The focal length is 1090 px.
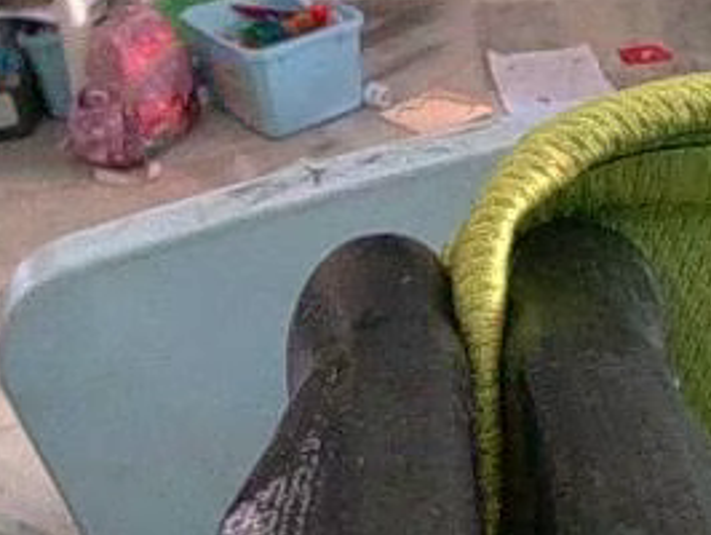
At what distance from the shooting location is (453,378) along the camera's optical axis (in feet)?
0.232

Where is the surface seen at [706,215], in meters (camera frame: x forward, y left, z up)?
(0.095, -0.031, 0.005)

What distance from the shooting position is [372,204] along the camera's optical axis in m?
0.385

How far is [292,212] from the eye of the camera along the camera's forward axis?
14.93 inches

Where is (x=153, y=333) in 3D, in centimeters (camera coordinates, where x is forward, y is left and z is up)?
(38.6, 7.0, -2.3)

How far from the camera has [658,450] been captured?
0.063 m

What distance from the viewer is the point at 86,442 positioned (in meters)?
0.399

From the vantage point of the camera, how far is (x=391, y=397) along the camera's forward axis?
68 millimetres

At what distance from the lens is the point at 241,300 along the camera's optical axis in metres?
0.388

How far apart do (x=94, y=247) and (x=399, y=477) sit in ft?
1.060

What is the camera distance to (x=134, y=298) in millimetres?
380

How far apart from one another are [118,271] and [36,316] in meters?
0.032

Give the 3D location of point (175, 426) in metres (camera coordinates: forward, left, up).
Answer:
(0.402, 0.065, -0.059)

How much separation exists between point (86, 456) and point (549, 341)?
0.350 meters

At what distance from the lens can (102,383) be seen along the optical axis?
39.0 cm

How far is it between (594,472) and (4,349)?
343 millimetres
